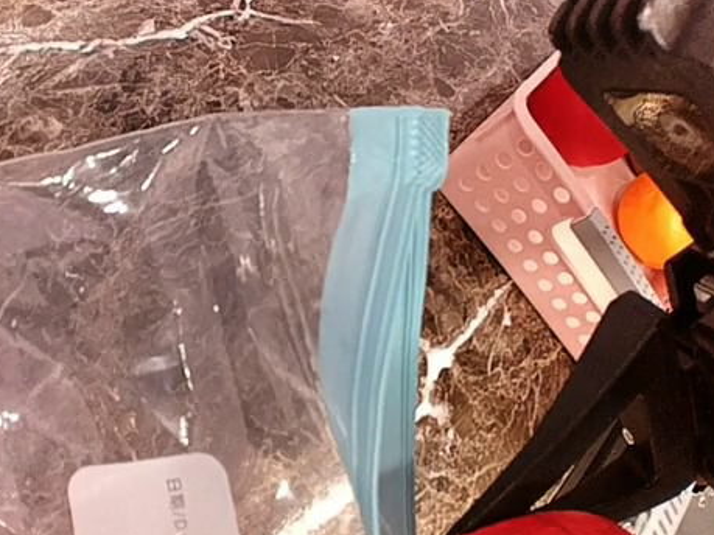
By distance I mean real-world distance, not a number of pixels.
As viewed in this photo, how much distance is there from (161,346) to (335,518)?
0.104 m

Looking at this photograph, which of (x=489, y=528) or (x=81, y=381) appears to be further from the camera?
(x=81, y=381)

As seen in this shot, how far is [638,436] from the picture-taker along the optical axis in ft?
0.423

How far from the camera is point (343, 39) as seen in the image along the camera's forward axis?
0.303 m

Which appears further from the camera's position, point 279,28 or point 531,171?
point 279,28

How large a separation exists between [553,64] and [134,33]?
0.709ft

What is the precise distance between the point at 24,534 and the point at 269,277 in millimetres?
150

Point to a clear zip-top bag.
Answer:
(109, 356)

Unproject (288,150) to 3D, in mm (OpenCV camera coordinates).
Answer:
(-34, -58, 260)

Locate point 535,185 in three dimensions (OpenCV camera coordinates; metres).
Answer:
(0.087, -0.040, 0.248)

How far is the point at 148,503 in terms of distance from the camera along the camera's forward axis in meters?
0.181

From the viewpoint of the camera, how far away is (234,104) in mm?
253

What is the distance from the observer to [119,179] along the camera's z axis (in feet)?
0.700

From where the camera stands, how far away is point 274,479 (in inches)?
8.17

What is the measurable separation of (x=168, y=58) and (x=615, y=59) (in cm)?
23.3

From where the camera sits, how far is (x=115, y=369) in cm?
19.1

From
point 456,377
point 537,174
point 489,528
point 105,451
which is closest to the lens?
point 489,528

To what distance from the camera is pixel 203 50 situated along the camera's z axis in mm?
253
